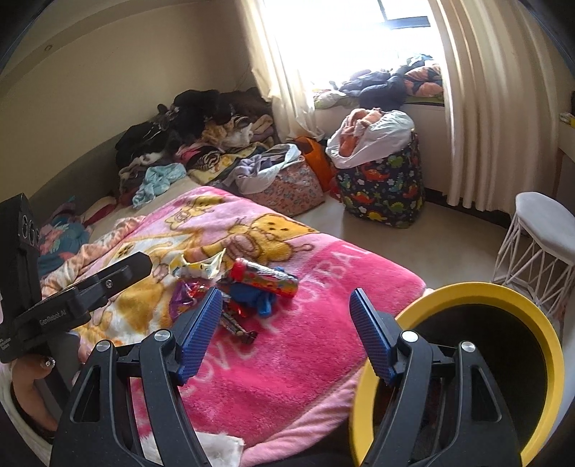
Which is closest to the camera between the spot at pixel [119, 136] and the glossy candy tube located at [264, 277]? Answer in a sentence.
Answer:
The spot at pixel [119, 136] and the glossy candy tube located at [264, 277] differ in depth, and the closer of them is the glossy candy tube located at [264, 277].
More than 3ft between the camera and the spot at pixel [263, 227]?
Answer:
no
Is the gap between the camera and the spot at pixel [102, 216] smaller than 10ft?
Answer:
yes
quick check: the spot at pixel [355, 237] or the spot at pixel [451, 311] closer to cam? Answer in a sentence.
Answer:
Between the spot at pixel [355, 237] and the spot at pixel [451, 311], the one more in the foreground is the spot at pixel [451, 311].
Do you think the spot at pixel [145, 88] or the spot at pixel [273, 169] is closer to the camera? Answer in a sentence.
Answer:
Of the spot at pixel [145, 88] and the spot at pixel [273, 169], the camera is closer to the spot at pixel [273, 169].
I want to know how far the spot at pixel [145, 88] is from the glossy candy tube located at [264, 277]. Give it in feet. Answer in a sentence.
Answer:
The real-world distance between the spot at pixel [145, 88] and the glossy candy tube located at [264, 277] is approximately 8.4ft.
